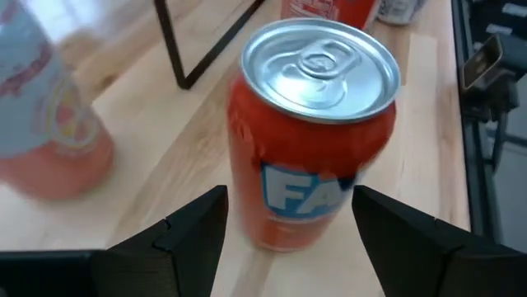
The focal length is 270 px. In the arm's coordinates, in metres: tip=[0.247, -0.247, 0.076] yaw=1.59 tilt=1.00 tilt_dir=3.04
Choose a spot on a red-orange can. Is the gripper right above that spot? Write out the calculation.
Red-orange can: at (313, 124)
Spot straight below the gripper: (290, 196)
Error right in the picture ≈ -0.001 m
Error up in the picture ≈ 0.008 m
Picture right, in the arm's axes = (cos(yaw), sin(yaw)) = (cos(1.59), sin(1.59)) = (-0.019, 1.000)
Picture up, in the arm's axes = (-sin(yaw), cos(yaw)) = (-1.000, -0.019)
Move = error right × picture right + error up × picture up = -0.001 × (-0.019, 1.000) + 0.008 × (-1.000, -0.019) = (-0.008, -0.001) m
Target = tip + move = (0.247, -0.247) + (-0.008, -0.001) = (0.239, -0.248) m
Length of the move = √((-0.008)² + (-0.001)²) = 0.008 m
Lined up (within 0.02 m)? 0.008 < 0.02, so yes
